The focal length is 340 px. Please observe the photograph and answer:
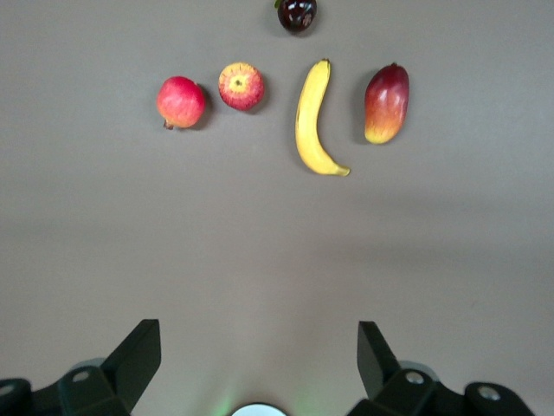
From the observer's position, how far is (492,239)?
59.6 centimetres

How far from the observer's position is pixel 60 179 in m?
0.63

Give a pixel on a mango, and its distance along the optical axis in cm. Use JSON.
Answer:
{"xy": [386, 102], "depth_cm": 51.2}

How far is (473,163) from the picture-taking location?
0.57m

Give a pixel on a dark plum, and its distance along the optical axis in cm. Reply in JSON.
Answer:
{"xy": [296, 13], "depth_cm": 50.5}

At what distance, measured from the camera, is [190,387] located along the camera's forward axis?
0.70m

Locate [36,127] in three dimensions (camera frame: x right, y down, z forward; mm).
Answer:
(-450, -155, 615)

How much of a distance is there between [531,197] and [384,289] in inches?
11.77

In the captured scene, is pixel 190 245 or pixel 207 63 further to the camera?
pixel 190 245

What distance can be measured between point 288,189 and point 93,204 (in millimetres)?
375

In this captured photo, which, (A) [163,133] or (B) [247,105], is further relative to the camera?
(A) [163,133]

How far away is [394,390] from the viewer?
99 mm

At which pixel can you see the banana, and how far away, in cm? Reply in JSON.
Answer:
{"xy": [313, 116], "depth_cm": 54.3}

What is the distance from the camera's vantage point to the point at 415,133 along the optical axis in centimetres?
57.1

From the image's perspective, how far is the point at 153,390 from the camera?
0.71m

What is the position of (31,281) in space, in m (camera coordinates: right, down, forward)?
(-0.506, 0.141, 0.677)

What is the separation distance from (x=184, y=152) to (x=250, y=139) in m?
0.12

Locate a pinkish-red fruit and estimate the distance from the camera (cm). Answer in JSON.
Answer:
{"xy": [181, 102], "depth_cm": 52.3}

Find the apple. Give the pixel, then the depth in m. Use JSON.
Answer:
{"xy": [241, 86], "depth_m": 0.517}

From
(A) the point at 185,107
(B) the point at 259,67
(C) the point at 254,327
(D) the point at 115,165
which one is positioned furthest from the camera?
(C) the point at 254,327

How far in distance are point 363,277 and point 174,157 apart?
1.353 ft

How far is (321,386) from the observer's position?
0.68 metres
